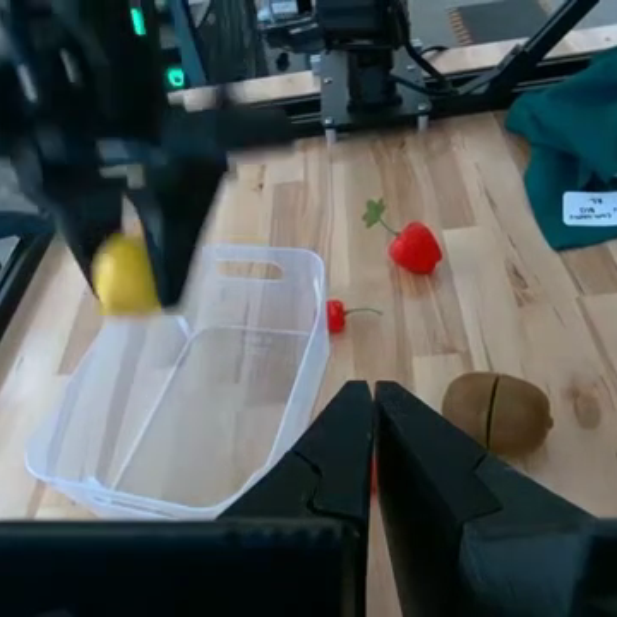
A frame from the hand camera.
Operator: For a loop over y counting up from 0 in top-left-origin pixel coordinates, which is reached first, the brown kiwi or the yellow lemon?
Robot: The yellow lemon.
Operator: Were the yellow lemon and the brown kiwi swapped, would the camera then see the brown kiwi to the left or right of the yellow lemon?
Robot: Left.
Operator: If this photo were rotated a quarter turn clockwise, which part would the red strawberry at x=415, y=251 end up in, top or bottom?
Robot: Bottom.
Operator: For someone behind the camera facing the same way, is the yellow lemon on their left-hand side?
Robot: Yes.
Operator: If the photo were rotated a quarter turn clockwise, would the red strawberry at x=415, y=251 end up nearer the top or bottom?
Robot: Bottom.
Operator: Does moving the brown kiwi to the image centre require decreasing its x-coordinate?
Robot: Yes.
